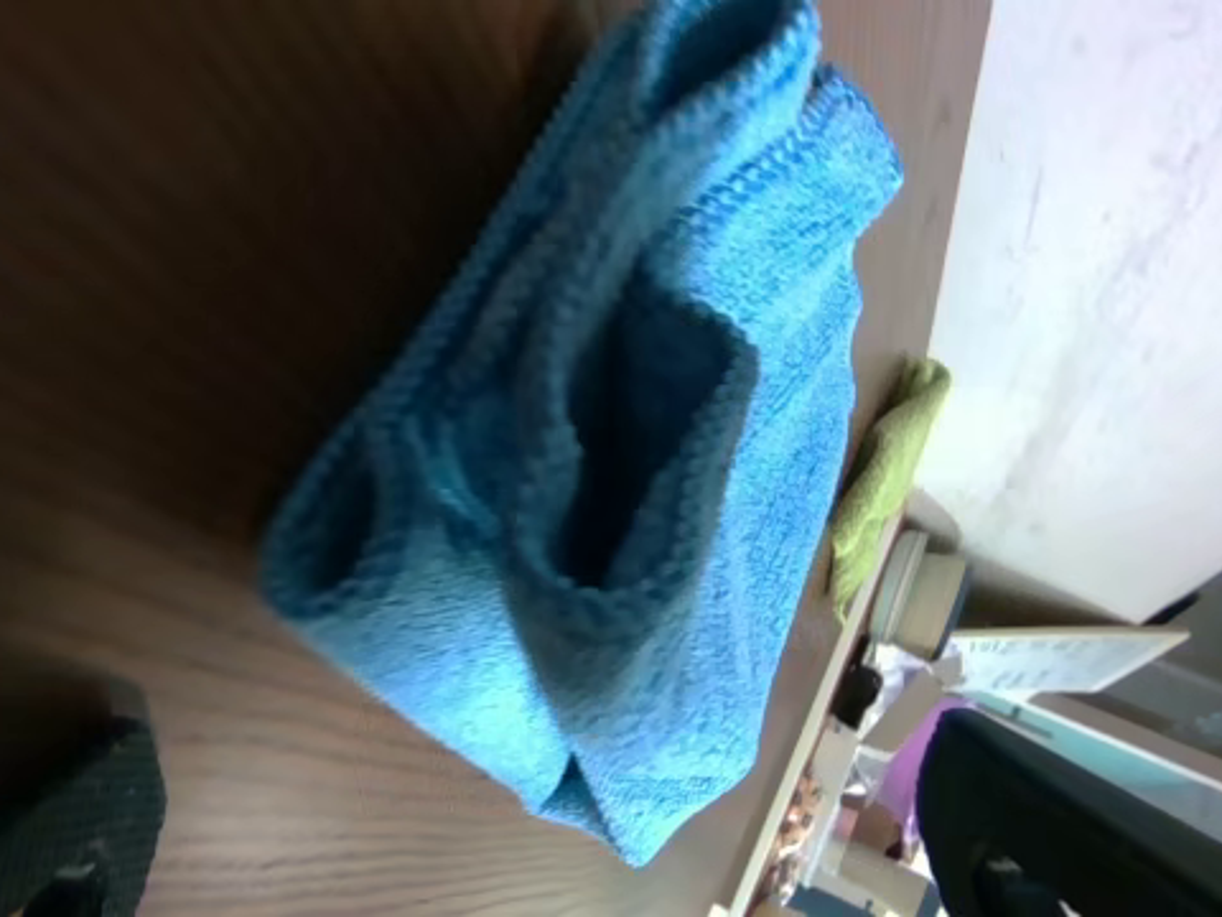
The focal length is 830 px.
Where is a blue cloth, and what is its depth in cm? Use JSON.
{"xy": [548, 526], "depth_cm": 8.8}
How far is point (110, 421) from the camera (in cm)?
8.1
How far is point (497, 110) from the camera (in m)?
0.116
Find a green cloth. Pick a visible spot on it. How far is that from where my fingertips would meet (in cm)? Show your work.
Where the fingertips would meet: at (514, 753), depth ≈ 9.5 cm
Green cloth: at (892, 447), depth ≈ 58.7 cm
Ahead = object depth − fingertip depth = 58.7 − 9.5 = 49.2 cm
Right of the fingertips ≈ 26.4 cm
Down from the fingertips ≈ -4.3 cm
Distance = √(ahead² + right² + down²) = √(49.2² + 26.4² + (-4.3)²) = 56.0 cm
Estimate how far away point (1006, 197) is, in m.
0.607
